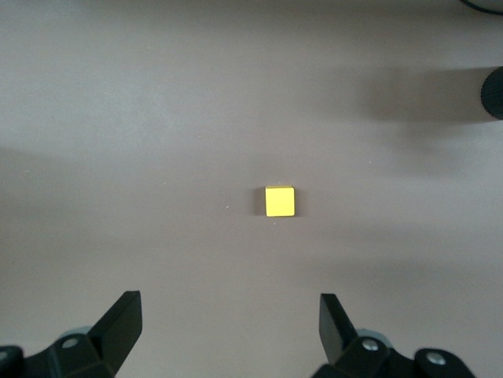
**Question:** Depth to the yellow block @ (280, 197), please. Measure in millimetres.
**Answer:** 551 mm

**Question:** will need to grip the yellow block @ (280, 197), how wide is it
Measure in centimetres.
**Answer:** 5.1 cm

